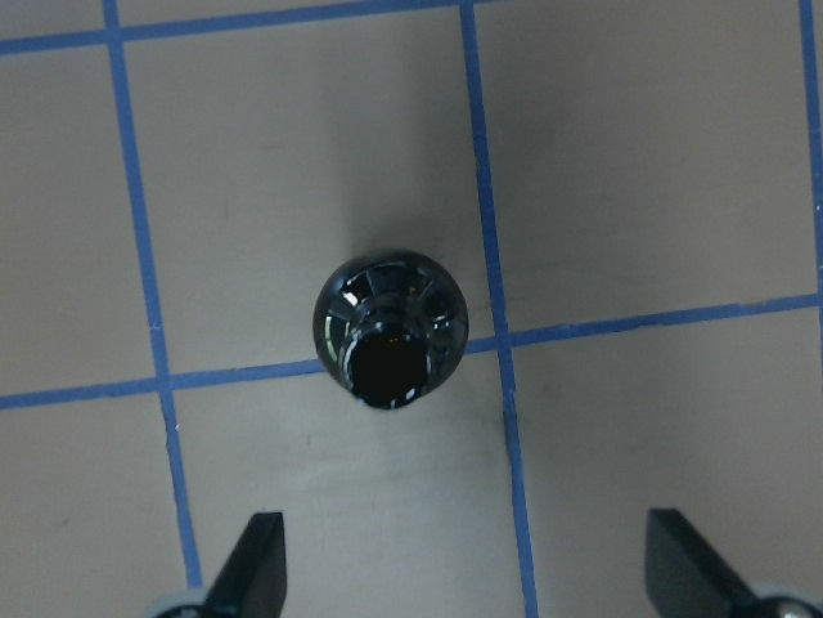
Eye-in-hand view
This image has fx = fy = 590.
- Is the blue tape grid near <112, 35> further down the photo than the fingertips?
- no
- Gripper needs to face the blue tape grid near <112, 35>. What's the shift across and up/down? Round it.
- left 22 centimetres, then up 22 centimetres
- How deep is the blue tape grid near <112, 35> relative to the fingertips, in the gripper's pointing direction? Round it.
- about 26 centimetres
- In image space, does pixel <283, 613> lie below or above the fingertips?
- below
